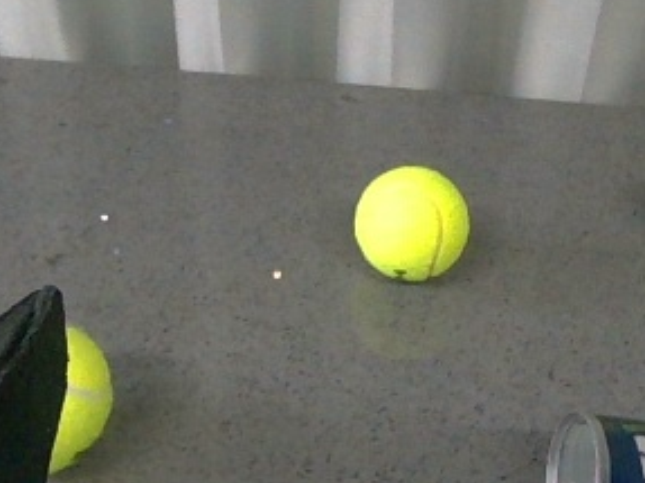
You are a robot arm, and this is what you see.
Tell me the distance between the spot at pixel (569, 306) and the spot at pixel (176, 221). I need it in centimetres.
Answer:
approx. 25.5 centimetres
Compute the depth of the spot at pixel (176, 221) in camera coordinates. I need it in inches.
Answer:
approx. 23.4 inches
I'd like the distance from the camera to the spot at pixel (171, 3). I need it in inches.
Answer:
approx. 29.6 inches
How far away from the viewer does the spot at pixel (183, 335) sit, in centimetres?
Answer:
approx. 51.2 centimetres
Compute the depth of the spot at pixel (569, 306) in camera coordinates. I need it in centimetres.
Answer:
approx. 54.1 centimetres
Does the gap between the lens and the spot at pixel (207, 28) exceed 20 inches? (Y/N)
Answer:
Y
